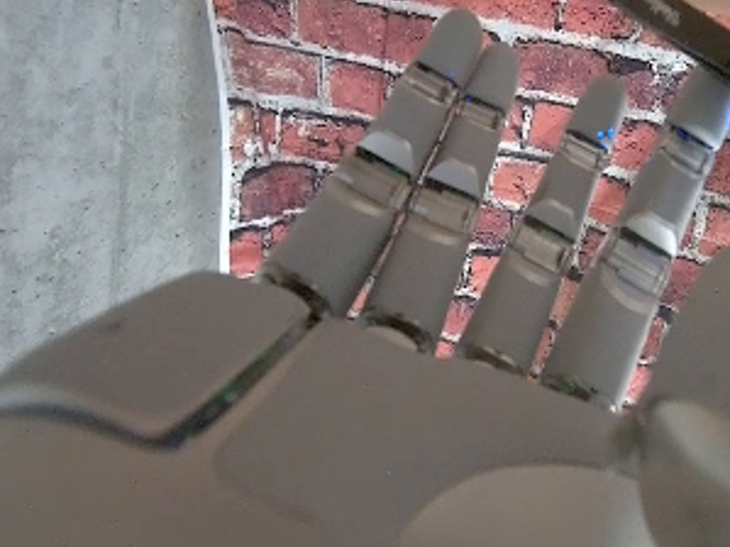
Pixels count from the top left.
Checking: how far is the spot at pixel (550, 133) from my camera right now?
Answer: 25.6 in.
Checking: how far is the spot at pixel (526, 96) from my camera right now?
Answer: 25.5 in.
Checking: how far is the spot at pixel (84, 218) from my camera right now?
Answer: 25.5 in.
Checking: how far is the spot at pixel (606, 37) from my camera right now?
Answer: 23.0 in.
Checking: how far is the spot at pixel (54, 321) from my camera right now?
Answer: 25.9 in.
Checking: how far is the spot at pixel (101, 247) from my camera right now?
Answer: 26.7 in.
